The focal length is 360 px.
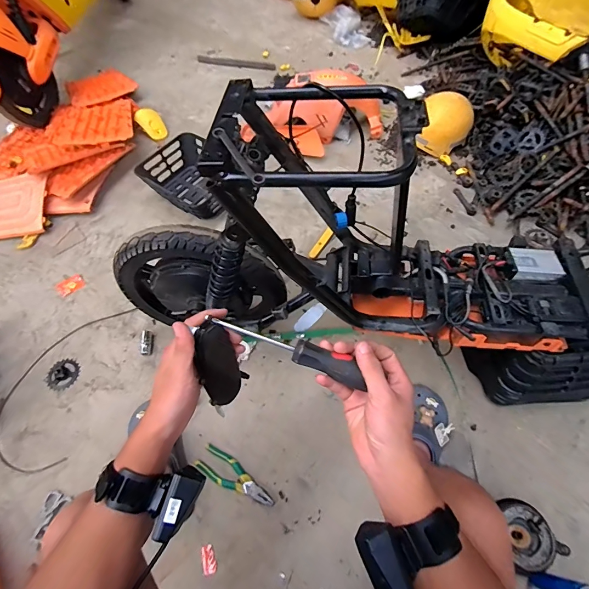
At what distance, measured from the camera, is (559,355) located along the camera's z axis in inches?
28.52

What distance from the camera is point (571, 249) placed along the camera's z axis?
2.521ft

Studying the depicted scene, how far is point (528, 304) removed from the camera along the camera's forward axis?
2.325 feet

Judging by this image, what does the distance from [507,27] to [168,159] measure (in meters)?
1.26

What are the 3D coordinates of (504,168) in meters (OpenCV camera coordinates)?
(0.705, -0.422, 1.204)

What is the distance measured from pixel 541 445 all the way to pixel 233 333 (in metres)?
0.81

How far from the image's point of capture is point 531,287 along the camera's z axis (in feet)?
2.42

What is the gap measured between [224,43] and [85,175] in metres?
1.12

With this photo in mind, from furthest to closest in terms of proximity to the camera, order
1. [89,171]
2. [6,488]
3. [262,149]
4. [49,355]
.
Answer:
1. [89,171]
2. [49,355]
3. [6,488]
4. [262,149]

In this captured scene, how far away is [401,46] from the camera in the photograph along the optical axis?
1.69 m

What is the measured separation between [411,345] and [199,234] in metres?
0.64

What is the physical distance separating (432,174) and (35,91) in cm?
160.0

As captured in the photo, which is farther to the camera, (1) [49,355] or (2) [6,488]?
(1) [49,355]

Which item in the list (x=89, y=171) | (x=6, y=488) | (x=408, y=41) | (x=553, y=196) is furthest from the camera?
(x=408, y=41)

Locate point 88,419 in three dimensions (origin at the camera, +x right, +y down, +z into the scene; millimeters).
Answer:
(-526, 319, 915)

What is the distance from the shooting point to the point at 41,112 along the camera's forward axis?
1.51 m

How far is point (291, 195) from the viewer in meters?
1.30

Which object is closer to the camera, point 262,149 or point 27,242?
point 262,149

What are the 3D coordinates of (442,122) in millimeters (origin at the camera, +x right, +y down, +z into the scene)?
(518, -602, 1254)

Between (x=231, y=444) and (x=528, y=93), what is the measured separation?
4.782 ft

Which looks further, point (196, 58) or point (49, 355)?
point (196, 58)

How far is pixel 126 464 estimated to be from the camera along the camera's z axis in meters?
0.37

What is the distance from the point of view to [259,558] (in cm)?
75.5
